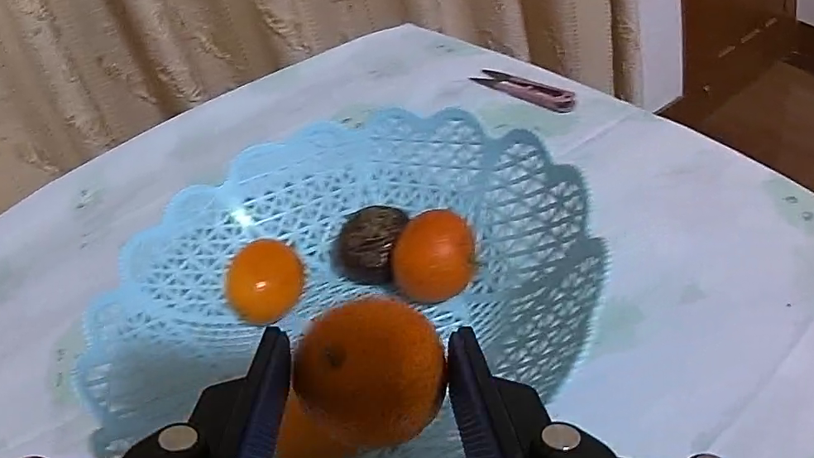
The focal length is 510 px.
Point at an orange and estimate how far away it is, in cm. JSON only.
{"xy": [266, 275], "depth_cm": 22.9}
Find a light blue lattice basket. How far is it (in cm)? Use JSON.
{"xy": [165, 335], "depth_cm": 22.2}
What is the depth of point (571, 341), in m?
0.137
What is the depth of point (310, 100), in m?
0.446
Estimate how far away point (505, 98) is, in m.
0.355
